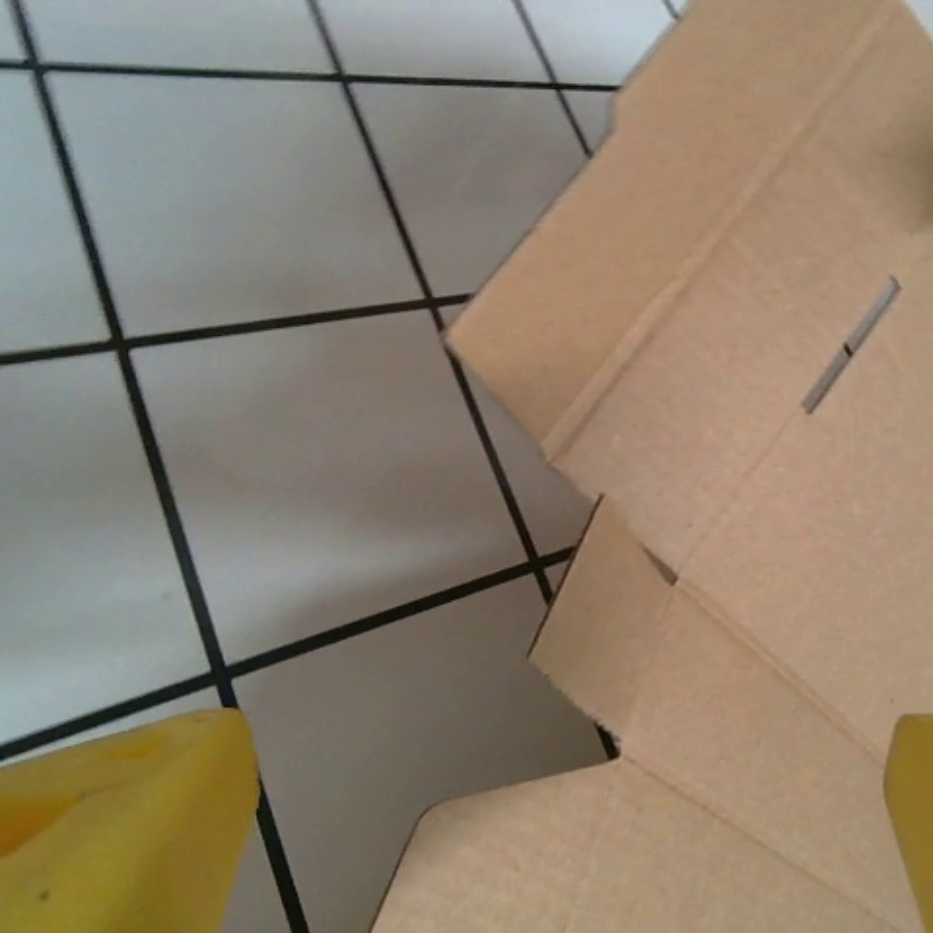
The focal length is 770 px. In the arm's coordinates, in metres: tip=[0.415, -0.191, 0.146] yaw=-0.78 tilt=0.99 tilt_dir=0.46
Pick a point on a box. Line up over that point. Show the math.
Box: at (790, 329)
Spot straight below the gripper: (341, 799)
Error right in the picture ≈ 0.066 m
Error up in the picture ≈ 0.097 m
Picture right, in the arm's axes = (cos(yaw), sin(yaw)) = (cos(-0.78), sin(-0.78)) = (0.711, -0.703)
Picture up, in the arm's axes = (-sin(yaw), cos(yaw)) = (0.703, 0.711)
Move = error right * picture right + error up * picture up = 0.066 * (0.711, -0.703) + 0.097 * (0.703, 0.711) = (0.115, 0.023) m
New position = tip + move = (0.415, -0.191) + (0.115, 0.023) = (0.530, -0.168) m
Length of the move = sqrt(0.115^2 + 0.023^2) = 0.117 m
Lined up to begin with (within 0.02 m)? 0.117 >= 0.02, so no
